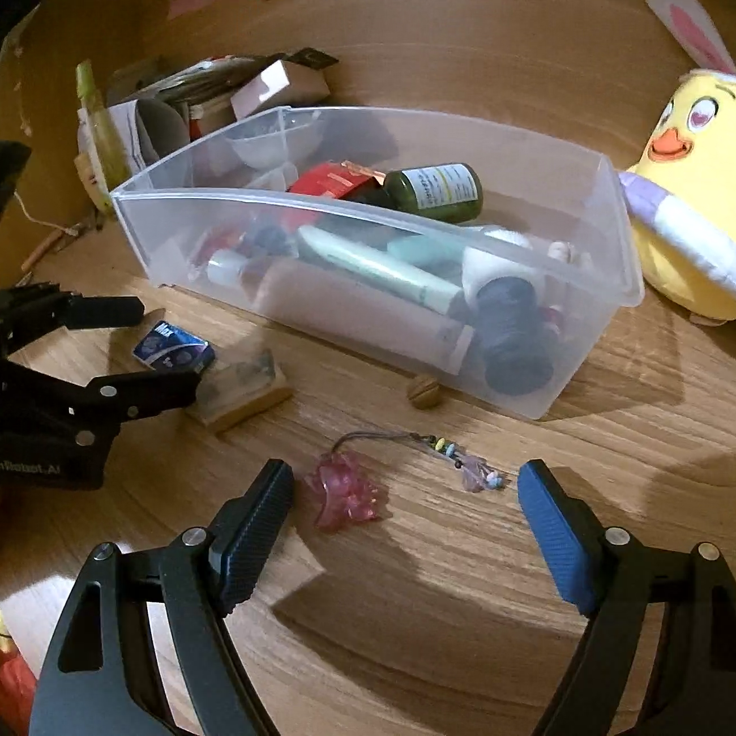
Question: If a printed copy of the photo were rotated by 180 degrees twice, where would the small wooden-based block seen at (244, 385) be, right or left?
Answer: left

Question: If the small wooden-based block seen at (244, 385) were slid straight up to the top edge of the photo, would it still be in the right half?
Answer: no

